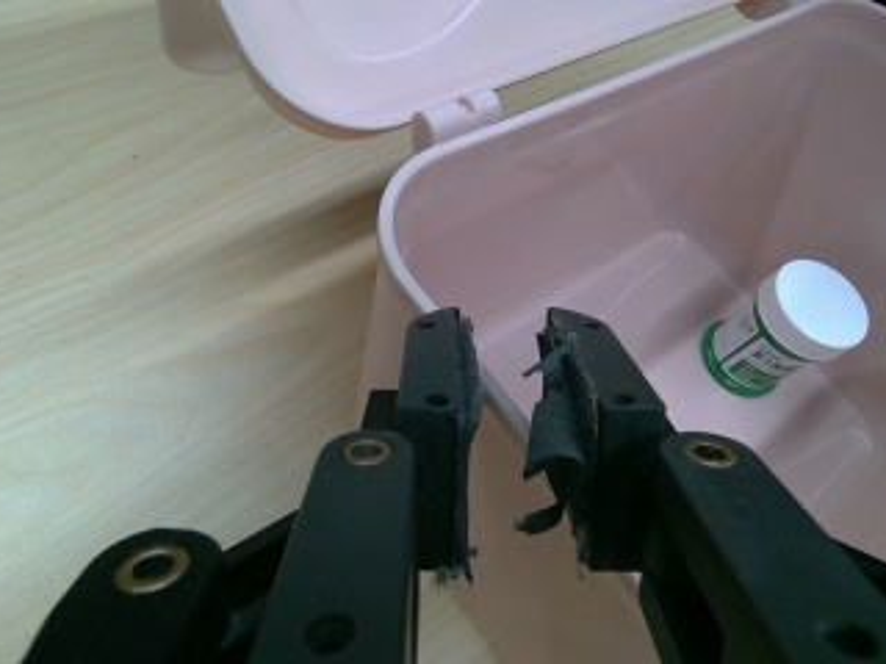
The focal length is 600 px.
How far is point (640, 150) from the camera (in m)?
0.198
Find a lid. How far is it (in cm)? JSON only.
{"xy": [353, 62], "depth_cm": 18.0}
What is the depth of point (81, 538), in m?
0.191
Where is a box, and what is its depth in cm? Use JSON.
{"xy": [809, 142], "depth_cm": 24.5}
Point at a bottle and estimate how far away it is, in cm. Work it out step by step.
Location: (801, 325)
Edge pixels: (707, 366), (850, 289)
Size in pixels = sqrt((850 - 707)^2 + (366 - 289)^2) = 162 px
Physical size ≈ 6.5 cm
Distance from the camera = focal length * physical size / size in pixels = 600 * 6.5 / 162 = 24.1 cm
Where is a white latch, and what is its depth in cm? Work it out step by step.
Location: (460, 117)
Edge pixels: (414, 133), (499, 100)
Size in pixels = sqrt((499 - 414)^2 + (133 - 100)^2) = 91 px
Physical size ≈ 1.9 cm
Distance from the camera = focal length * physical size / size in pixels = 600 * 1.9 / 91 = 12.5 cm
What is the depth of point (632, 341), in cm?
27.5
